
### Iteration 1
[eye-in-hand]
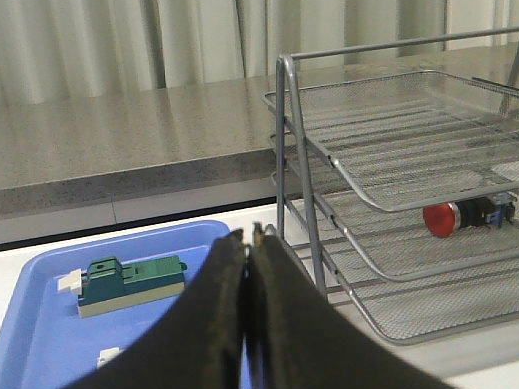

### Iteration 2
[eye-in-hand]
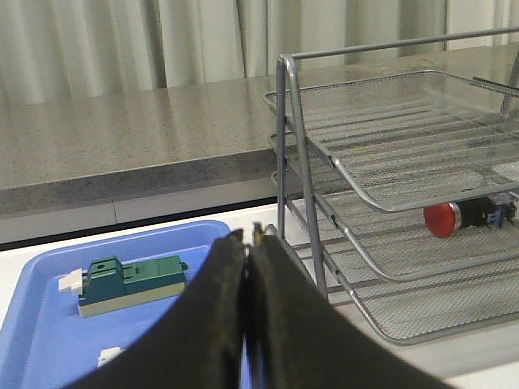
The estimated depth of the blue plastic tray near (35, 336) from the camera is 0.524 metres.
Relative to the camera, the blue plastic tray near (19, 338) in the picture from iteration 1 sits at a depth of 0.500 metres.
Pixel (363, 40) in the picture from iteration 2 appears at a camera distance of 1.347 metres.
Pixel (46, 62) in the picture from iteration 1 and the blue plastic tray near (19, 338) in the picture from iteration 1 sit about 0.848 metres from each other.
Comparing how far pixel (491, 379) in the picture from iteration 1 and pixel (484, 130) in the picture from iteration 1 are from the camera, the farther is pixel (484, 130) in the picture from iteration 1.
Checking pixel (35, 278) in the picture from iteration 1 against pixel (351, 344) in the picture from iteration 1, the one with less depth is pixel (351, 344) in the picture from iteration 1.
